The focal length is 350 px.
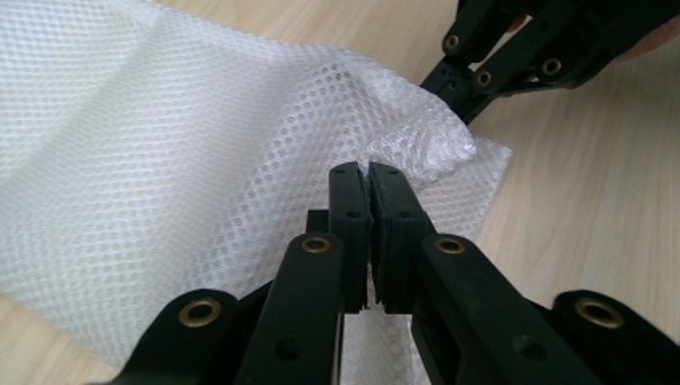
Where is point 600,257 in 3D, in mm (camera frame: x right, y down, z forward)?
(118, 29, 156)

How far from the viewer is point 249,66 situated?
17.9cm

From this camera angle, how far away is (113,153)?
15.7cm

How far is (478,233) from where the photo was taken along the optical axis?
6.12 inches

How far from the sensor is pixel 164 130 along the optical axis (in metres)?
0.164

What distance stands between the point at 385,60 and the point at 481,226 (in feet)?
0.337

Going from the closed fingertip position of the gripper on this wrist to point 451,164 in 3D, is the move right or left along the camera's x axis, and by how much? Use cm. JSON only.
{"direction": "right", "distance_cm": 2.3}

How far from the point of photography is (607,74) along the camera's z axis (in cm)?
19.6

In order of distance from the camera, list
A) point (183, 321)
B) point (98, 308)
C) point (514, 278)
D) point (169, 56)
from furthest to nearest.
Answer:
point (169, 56) → point (514, 278) → point (98, 308) → point (183, 321)

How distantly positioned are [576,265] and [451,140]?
102mm

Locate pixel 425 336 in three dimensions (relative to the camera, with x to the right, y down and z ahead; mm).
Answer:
(18, 30, 72)

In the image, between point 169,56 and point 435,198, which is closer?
point 435,198

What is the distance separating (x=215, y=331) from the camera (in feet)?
0.185

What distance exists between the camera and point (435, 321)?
72 millimetres

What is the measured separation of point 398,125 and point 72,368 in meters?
0.149

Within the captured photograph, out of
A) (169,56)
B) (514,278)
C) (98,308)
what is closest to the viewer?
(98,308)

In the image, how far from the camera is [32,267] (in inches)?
5.37

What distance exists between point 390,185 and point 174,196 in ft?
0.329

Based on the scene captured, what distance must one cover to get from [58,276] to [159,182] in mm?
52

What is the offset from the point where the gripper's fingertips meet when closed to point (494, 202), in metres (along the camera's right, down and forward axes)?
(0.063, 0.003, 0.051)

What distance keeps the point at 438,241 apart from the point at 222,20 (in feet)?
0.609

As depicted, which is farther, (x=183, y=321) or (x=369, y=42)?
(x=369, y=42)

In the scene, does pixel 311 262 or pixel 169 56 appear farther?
pixel 169 56

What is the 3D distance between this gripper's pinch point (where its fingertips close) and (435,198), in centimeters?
5.2

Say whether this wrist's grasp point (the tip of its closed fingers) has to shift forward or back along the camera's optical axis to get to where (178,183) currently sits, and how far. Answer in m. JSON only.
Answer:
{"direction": "forward", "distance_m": 0.041}

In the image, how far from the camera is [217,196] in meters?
0.143

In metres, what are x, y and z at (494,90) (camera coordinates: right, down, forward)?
(0.055, -0.037, 0.124)
